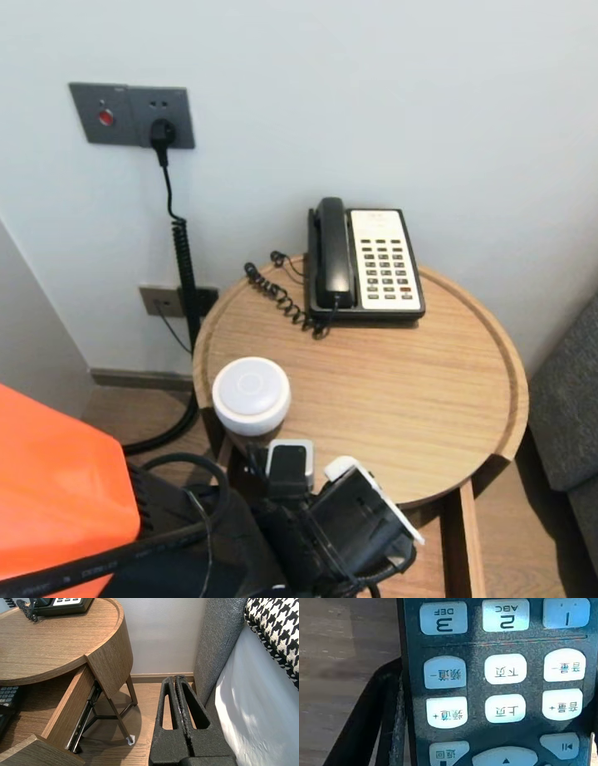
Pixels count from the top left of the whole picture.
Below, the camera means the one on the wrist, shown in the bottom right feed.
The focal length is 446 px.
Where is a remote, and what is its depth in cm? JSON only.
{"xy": [505, 762], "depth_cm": 12.5}
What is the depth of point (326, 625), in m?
0.135
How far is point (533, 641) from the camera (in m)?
0.116
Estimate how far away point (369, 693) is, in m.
0.114
